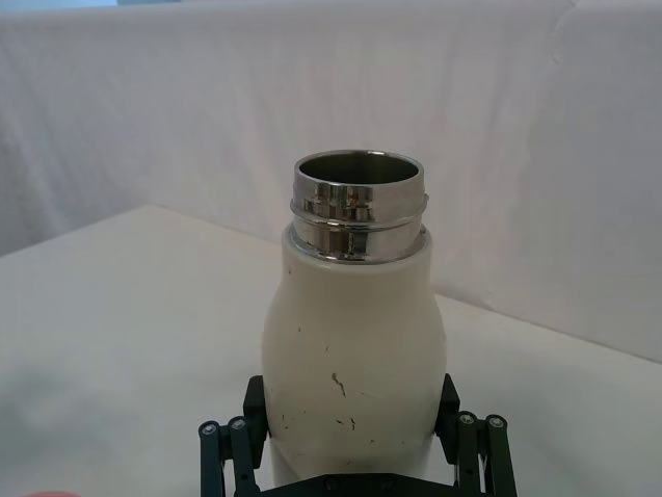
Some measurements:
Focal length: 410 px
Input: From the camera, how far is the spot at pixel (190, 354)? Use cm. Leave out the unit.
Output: 38.9
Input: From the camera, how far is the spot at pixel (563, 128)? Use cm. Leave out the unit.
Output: 32.9
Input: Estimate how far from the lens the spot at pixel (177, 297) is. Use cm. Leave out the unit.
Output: 47.4
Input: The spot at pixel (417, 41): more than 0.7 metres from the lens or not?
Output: no
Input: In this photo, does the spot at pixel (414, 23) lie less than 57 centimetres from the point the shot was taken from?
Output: yes
